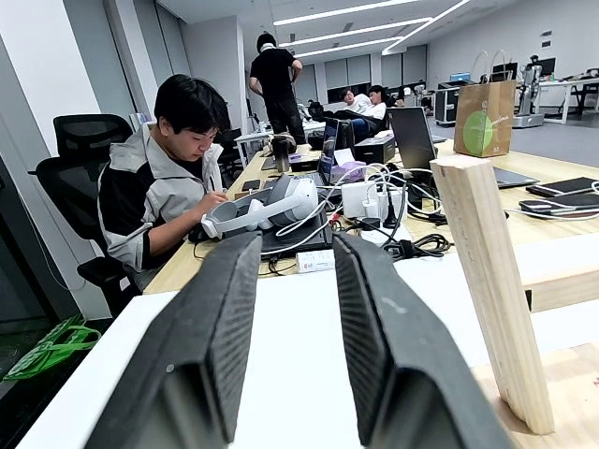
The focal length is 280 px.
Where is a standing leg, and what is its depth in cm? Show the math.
Position in the image: (492, 289)
Edges: (473, 302), (522, 287)
Size in pixels = sqrt((522 - 473)^2 + (302 - 287)^2) = 51 px
Physical size: about 3.4 cm
Distance from the camera = focal length * physical size / size in pixels = 280 * 3.4 / 51 = 18.7 cm
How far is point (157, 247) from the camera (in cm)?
87.2
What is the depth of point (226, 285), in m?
0.067
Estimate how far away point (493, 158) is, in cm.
110.8
